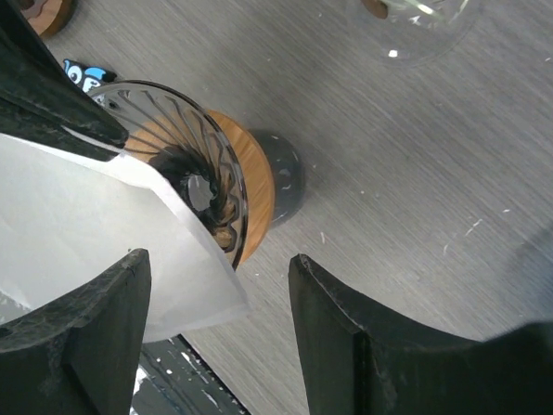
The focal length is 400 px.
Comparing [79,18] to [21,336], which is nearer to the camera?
[21,336]

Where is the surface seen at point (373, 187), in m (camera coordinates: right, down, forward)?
(0.078, -0.017, 0.340)

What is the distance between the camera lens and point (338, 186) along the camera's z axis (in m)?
0.35

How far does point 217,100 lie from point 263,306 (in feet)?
0.64

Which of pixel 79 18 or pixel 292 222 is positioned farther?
pixel 79 18

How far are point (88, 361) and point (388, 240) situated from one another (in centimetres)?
29.5

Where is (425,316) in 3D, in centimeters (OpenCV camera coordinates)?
(12.0, 8.9, 34.4)

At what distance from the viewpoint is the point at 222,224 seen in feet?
0.57

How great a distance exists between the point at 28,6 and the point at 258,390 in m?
0.45

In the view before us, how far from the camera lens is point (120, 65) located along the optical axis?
1.246ft

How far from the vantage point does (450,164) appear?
1.067 ft

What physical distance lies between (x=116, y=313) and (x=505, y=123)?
1.021 feet

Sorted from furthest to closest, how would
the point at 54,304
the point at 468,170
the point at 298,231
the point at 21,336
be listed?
the point at 298,231
the point at 468,170
the point at 54,304
the point at 21,336

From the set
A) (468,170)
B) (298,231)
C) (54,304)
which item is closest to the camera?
(54,304)

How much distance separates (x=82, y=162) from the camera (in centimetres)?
14.4

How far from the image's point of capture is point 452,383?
5.1 centimetres

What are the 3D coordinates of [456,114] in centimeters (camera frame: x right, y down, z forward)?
(13.3, -7.0, 32.0)

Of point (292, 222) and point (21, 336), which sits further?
point (292, 222)

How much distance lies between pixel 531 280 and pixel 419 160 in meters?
0.12

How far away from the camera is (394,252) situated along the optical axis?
1.125 feet

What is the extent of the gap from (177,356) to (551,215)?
347mm

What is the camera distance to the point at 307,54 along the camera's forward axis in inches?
13.33

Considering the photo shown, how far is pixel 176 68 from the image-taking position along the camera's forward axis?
0.37m
